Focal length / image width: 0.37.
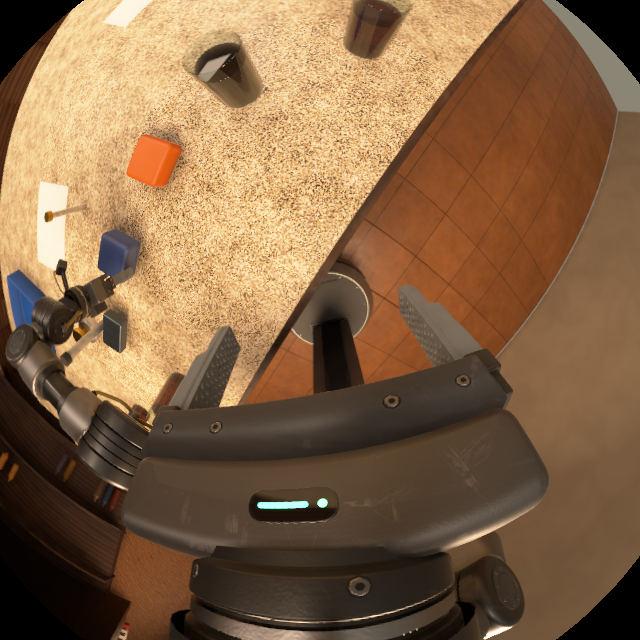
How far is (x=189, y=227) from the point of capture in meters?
0.452

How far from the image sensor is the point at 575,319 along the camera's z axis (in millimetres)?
1218

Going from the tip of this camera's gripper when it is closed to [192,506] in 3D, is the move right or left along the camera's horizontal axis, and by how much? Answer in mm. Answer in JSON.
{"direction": "left", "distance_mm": 26}

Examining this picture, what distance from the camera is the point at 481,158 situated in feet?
3.592

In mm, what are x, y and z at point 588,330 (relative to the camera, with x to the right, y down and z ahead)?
(2206, 86, 1066)

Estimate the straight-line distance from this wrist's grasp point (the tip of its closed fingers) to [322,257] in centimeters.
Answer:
37.4

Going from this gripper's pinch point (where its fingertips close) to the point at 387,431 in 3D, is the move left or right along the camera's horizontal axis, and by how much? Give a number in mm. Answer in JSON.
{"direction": "right", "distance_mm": 19}

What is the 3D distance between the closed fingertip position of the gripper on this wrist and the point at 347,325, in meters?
1.157

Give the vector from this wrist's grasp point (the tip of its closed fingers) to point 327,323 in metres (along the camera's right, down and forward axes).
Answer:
(0.046, 0.020, 1.211)

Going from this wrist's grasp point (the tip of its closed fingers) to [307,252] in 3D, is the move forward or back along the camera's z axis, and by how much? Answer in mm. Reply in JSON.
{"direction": "forward", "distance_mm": 343}

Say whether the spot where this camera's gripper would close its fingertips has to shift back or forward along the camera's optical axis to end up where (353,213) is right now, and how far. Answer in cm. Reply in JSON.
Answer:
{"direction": "forward", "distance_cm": 30.4}

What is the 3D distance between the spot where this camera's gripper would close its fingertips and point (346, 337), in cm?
106.5

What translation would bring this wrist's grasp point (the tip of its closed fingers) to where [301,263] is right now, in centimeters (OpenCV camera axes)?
(-3.6, -12.2, 35.4)

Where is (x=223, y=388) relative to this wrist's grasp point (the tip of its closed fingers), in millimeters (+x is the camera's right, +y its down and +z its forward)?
(-51, 39, -29)

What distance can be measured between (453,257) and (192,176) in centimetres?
160.6

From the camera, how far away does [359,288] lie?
128.4cm

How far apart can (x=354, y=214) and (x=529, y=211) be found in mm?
1885

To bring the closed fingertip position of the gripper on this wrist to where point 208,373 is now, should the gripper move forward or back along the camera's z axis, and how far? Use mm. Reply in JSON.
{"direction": "back", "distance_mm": 40}

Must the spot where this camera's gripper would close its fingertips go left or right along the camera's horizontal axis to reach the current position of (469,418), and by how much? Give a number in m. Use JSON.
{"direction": "right", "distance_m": 0.040}

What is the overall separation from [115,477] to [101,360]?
2.473 feet
